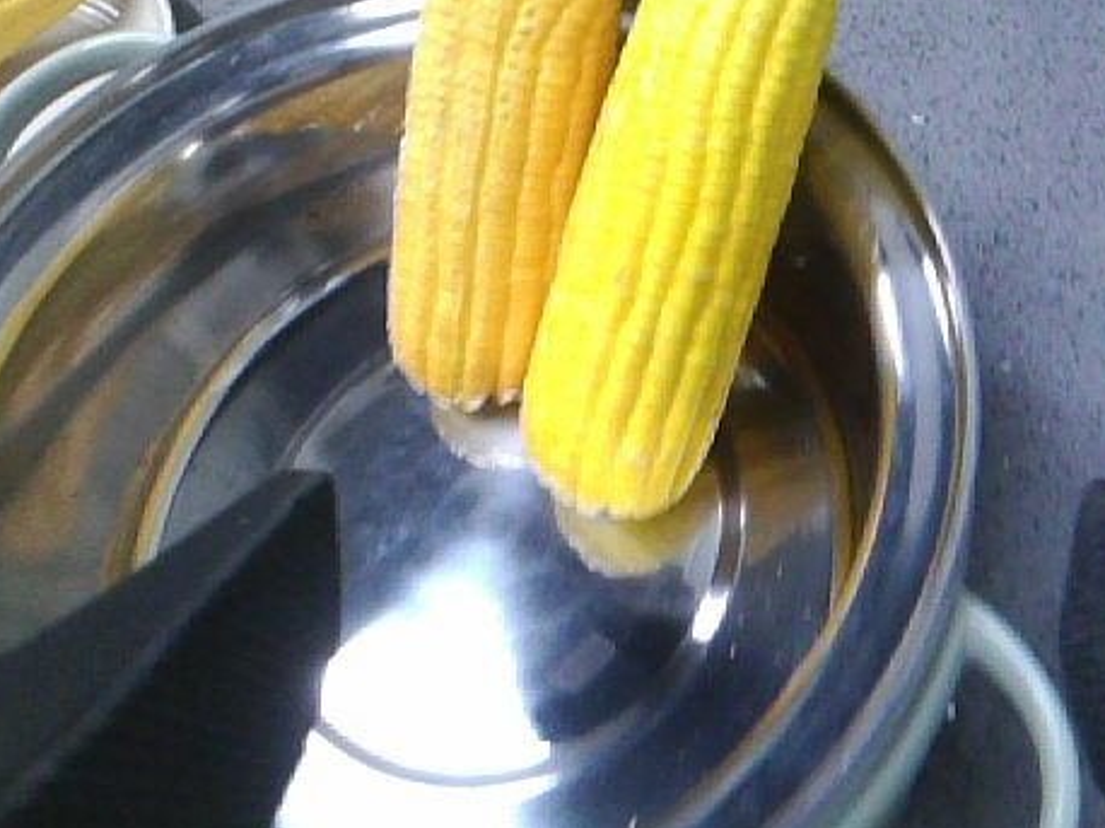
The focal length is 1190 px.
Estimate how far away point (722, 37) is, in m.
0.245
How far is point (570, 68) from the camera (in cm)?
27.0
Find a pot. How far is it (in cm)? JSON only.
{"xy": [705, 689], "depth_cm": 30.1}
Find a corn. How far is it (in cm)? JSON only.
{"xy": [710, 97], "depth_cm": 24.9}
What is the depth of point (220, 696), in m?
0.094
